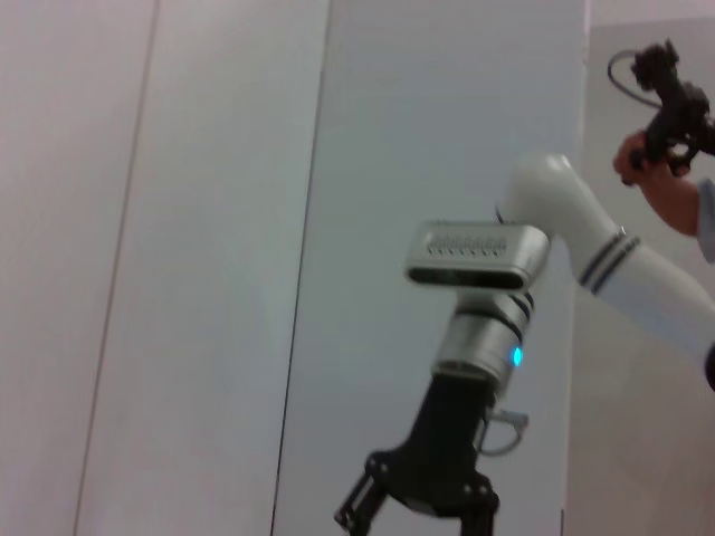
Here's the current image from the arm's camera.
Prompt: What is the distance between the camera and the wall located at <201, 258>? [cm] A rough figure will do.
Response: Around 76 cm.

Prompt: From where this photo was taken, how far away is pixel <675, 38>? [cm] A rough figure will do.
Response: Around 191 cm.

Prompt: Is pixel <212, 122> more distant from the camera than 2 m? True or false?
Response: False.

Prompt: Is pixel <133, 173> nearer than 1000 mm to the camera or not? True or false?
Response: True.

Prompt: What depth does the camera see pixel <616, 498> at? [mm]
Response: Around 1802 mm.

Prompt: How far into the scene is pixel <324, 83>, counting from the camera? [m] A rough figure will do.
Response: Around 1.06 m.

